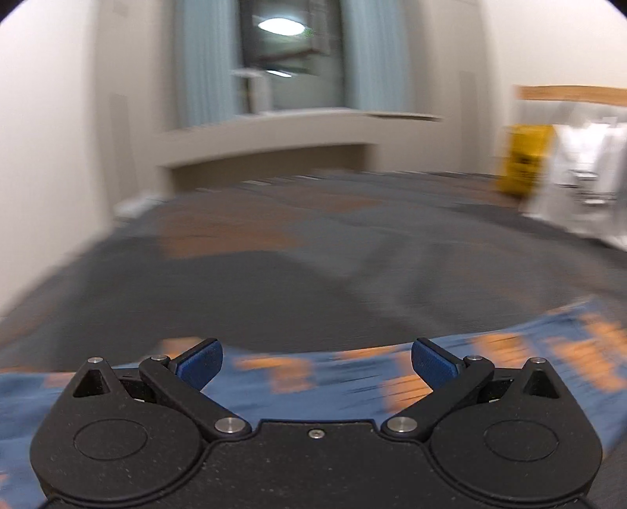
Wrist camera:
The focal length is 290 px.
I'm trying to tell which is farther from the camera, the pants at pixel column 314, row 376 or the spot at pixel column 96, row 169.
The spot at pixel column 96, row 169.
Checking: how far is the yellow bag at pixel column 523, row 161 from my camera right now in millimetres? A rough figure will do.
693mm.
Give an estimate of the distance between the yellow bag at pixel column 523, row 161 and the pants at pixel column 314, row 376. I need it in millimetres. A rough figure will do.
891mm.
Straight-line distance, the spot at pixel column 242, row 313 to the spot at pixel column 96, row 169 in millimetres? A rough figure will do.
2038mm.
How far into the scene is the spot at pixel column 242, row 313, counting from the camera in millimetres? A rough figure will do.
344mm.
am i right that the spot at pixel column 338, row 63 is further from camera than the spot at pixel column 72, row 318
Yes.
